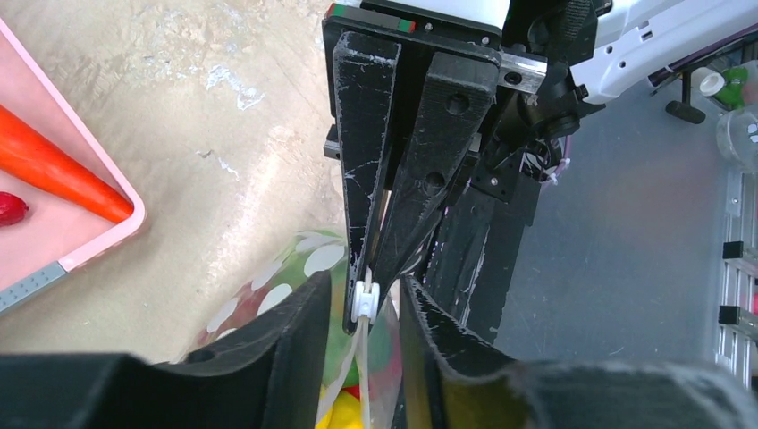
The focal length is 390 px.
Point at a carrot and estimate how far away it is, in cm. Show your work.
Location: (32, 160)
Endpoints: (43, 190), (67, 157)
Apparent size = sqrt((67 - 43)**2 + (190 - 157)**2) = 41 px
True size ~ 3.3 cm
Distance = focal length * true size / apparent size = 390 * 3.3 / 41 = 31.4 cm
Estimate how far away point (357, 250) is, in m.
0.160
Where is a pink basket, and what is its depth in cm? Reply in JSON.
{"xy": [62, 236], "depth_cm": 33.3}
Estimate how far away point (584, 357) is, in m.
0.503
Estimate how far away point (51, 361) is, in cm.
3.3
